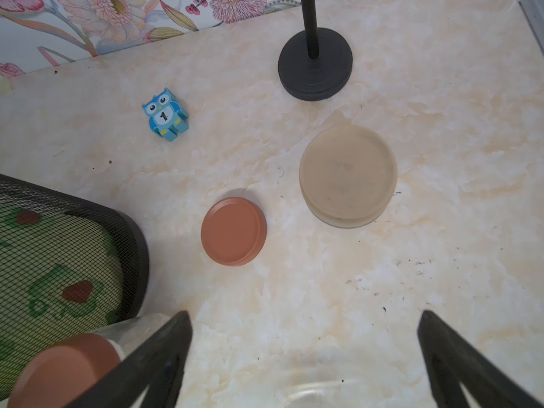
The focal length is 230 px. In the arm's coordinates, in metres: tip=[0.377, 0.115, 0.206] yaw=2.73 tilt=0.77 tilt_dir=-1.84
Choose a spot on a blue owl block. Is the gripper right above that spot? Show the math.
Blue owl block: pixel (165, 114)
Spot straight below the gripper: (326, 292)
Gap right in the image ≈ -0.235 m
Gap up in the image ≈ 0.231 m
Image right, in the arm's axes = (cos(yaw), sin(yaw)) = (cos(2.73), sin(2.73)) = (-0.916, 0.400)
Image up, in the arm's axes = (-sin(yaw), cos(yaw)) = (-0.400, -0.916)
Move = gap right × image right + gap up × image up = -0.235 × (-0.916, 0.400) + 0.231 × (-0.400, -0.916) = (0.123, -0.306) m
Target = tip + move = (0.377, 0.115) + (0.123, -0.306) = (0.500, -0.191) m
Distance to move = √(0.123² + (-0.306)²) = 0.330 m
Lined up (within 0.02 m)? 0.330 ≥ 0.02, so no
